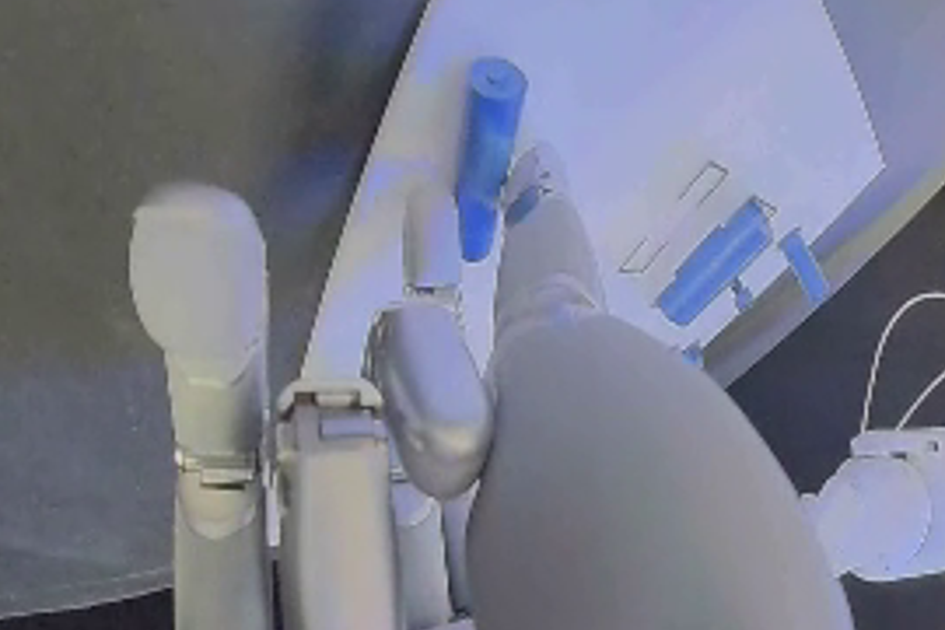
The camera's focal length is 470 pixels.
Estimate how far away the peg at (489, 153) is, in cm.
11.4
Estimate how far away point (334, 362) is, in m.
0.170
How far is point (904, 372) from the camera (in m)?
0.627
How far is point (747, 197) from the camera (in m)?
0.186
